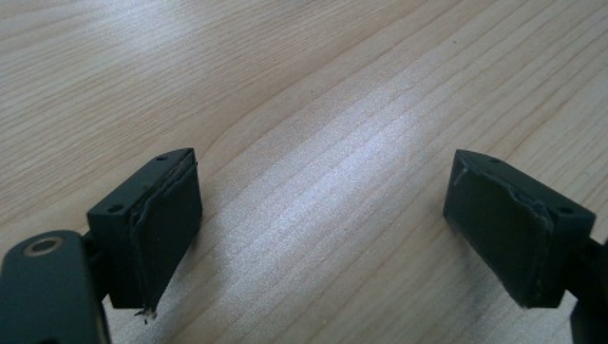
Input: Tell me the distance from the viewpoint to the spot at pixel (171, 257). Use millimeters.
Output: 75
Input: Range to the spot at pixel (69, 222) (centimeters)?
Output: 10.0
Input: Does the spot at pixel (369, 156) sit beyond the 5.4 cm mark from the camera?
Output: Yep
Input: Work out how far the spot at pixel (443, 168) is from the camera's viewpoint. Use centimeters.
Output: 11.2
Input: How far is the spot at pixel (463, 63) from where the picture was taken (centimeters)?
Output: 13.3
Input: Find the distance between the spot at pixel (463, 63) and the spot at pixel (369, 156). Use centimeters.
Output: 6.4
